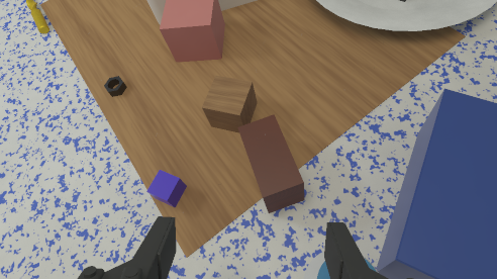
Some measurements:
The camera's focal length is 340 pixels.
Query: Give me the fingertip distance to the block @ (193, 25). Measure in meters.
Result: Approximately 0.234 meters
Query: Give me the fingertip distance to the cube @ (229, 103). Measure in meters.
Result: Approximately 0.158 meters
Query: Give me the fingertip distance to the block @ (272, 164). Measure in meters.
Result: Approximately 0.102 meters
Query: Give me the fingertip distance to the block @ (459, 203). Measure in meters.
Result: Approximately 0.130 meters
